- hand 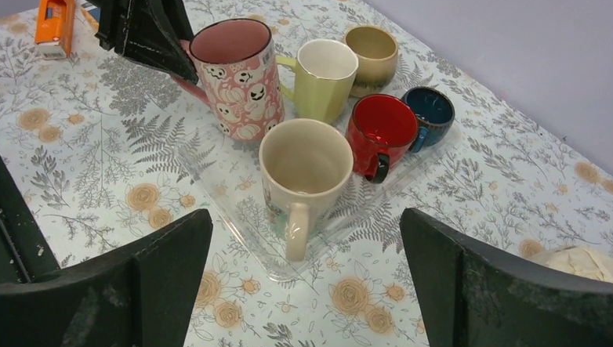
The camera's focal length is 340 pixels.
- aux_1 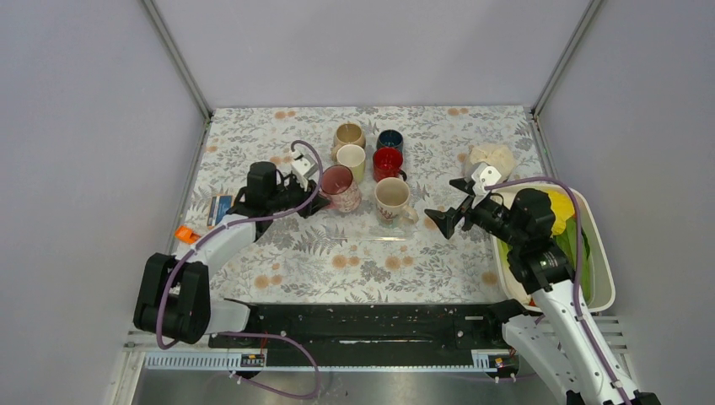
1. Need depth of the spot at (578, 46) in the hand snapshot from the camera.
Approximately 500mm.
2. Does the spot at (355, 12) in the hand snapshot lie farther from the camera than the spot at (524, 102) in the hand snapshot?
Yes
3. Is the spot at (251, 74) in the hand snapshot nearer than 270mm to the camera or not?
No
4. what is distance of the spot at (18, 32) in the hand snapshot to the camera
About 574mm.
